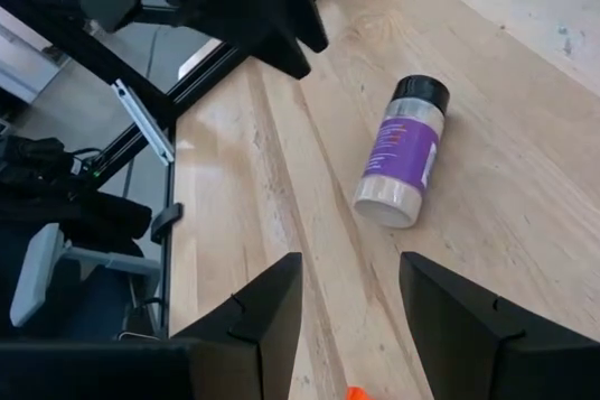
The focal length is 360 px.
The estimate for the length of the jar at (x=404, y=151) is 118 millimeters.
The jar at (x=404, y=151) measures 44 millimeters across.
